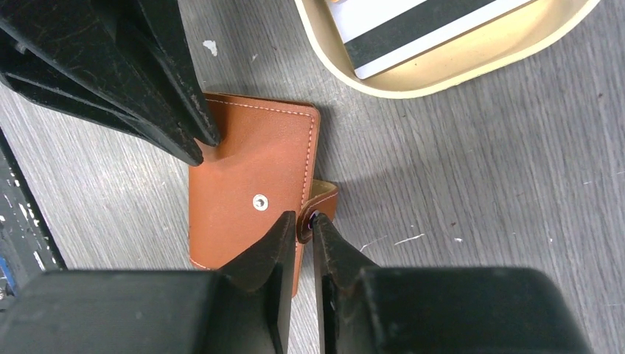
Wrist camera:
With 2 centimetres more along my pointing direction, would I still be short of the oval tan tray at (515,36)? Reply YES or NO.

YES

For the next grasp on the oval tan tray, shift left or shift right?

right

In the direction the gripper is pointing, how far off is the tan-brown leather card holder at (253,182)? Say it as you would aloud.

three centimetres

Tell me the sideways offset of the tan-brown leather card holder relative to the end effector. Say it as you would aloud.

left three centimetres

